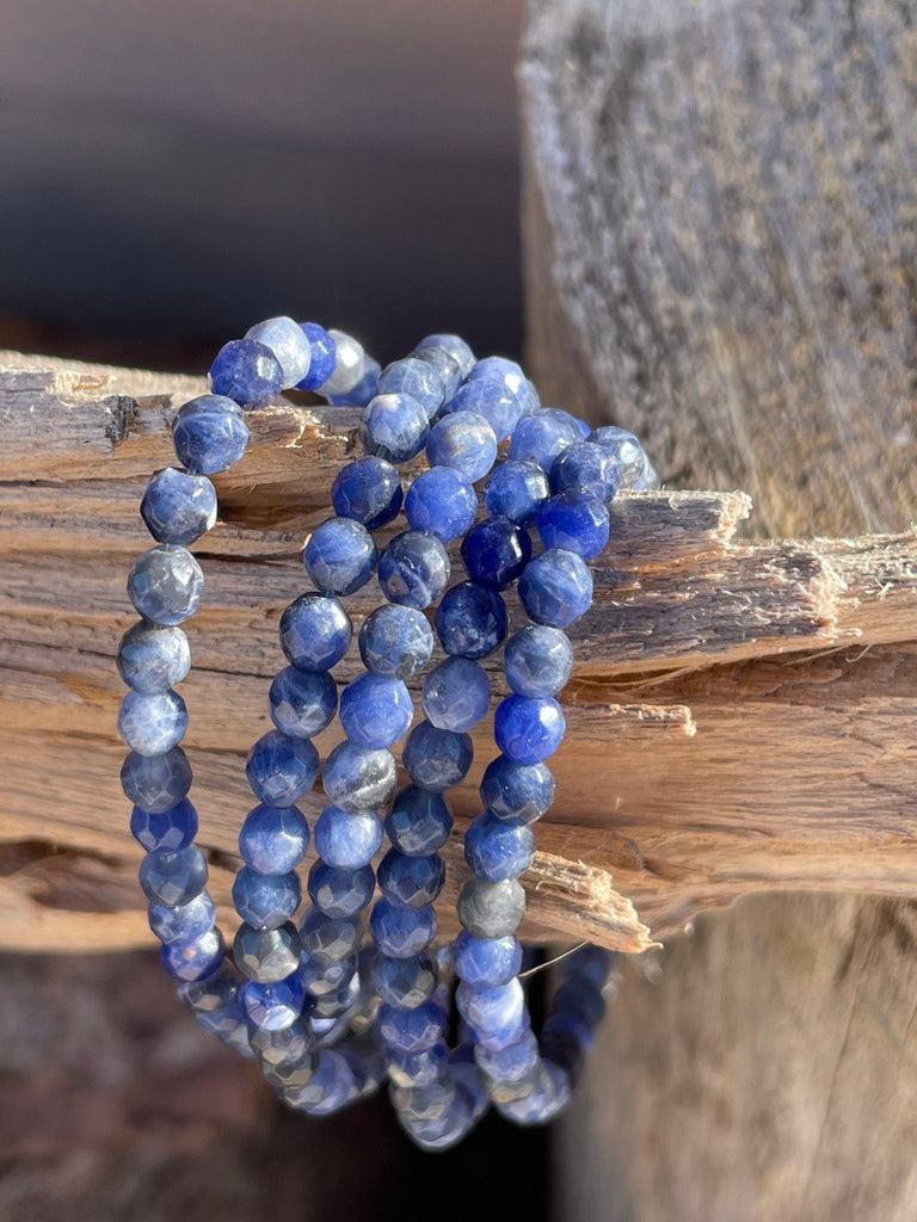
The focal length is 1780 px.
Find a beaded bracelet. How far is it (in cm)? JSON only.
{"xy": [325, 960], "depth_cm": 13.9}
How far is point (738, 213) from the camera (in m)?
0.171
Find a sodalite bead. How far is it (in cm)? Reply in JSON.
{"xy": [165, 584], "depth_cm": 13.2}
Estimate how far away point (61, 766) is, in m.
0.158
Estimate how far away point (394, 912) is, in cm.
13.8
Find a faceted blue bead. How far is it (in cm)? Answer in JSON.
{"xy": [209, 434], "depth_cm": 13.2}
